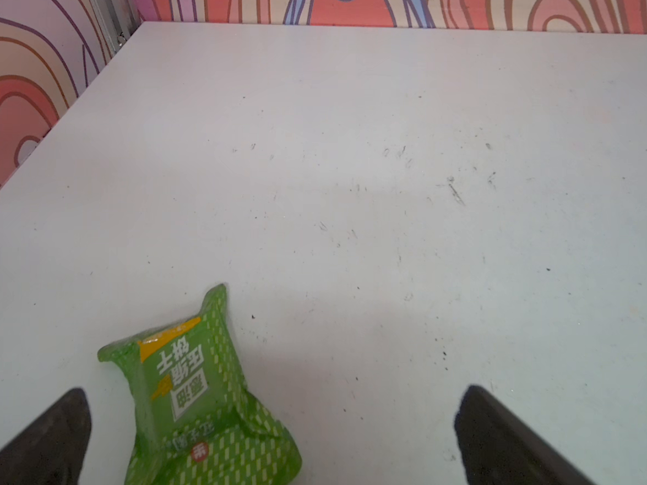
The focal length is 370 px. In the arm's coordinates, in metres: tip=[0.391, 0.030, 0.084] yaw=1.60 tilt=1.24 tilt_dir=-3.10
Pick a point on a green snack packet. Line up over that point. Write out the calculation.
Green snack packet: at (214, 453)
Spot straight below the gripper: (276, 473)
Error right in the image: about -0.024 m
Error up in the image: about 0.006 m
Image right, in the arm's axes = (cos(yaw), sin(yaw)) = (cos(1.60), sin(1.60)) = (-0.029, 1.000)
Image up, in the arm's axes = (-sin(yaw), cos(yaw)) = (-1.000, -0.029)
Move = error right * image right + error up * image up = -0.024 * (-0.029, 1.000) + 0.006 * (-1.000, -0.029) = (-0.005, -0.024) m
Goal = tip + move = (0.391, 0.030) + (-0.005, -0.024) = (0.386, 0.006) m
Distance to move = sqrt((-0.005)^2 + (-0.024)^2) = 0.025 m
Lined up before the move (within 0.02 m)? 0.025 >= 0.02, so no
